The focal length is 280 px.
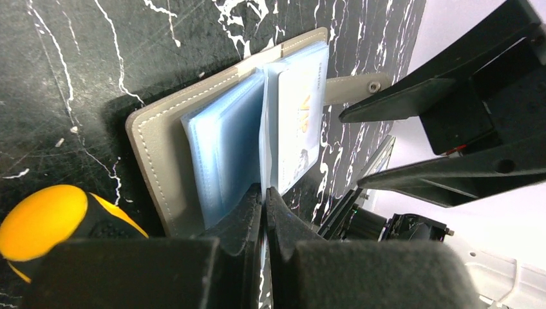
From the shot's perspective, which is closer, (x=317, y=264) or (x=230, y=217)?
(x=317, y=264)

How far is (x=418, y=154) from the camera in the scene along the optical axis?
2.152 feet

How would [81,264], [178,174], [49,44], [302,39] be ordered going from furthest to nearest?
[302,39] → [178,174] → [49,44] → [81,264]

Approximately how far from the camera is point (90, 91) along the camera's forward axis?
0.085m

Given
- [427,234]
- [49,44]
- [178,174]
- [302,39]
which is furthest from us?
[427,234]

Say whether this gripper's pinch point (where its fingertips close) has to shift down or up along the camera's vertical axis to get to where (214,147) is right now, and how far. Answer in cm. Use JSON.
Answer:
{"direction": "up", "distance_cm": 2.1}

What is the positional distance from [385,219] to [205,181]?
430 millimetres

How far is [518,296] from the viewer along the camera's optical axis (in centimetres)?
34.3

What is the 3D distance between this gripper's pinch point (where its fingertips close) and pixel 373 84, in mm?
121

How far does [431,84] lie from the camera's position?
189 millimetres

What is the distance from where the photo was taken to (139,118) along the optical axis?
9.4 centimetres

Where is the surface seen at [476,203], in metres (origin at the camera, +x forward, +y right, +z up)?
(0.622, 0.470, -0.105)

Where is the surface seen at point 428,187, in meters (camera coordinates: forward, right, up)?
(0.204, 0.119, -0.023)

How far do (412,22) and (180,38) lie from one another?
1.538 ft

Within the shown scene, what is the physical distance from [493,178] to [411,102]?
2.90 inches

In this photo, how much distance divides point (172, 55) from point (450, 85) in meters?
0.188

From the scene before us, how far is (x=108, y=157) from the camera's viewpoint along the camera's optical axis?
0.097 meters

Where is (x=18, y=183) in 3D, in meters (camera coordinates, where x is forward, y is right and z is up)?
(0.077, -0.070, -0.007)

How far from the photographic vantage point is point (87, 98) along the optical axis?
85 mm

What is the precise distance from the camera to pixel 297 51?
6.70 inches

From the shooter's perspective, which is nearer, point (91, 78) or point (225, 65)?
point (91, 78)

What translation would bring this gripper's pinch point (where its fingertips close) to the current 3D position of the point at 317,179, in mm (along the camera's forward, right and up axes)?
(148, 55, -7)

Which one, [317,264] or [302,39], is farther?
[302,39]

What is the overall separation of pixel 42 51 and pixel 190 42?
1.98 inches

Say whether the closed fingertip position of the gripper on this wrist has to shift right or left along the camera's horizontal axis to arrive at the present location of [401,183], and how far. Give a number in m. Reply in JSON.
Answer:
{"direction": "right", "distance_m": 0.095}

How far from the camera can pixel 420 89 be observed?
7.56 inches

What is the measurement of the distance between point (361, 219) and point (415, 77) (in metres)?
0.325
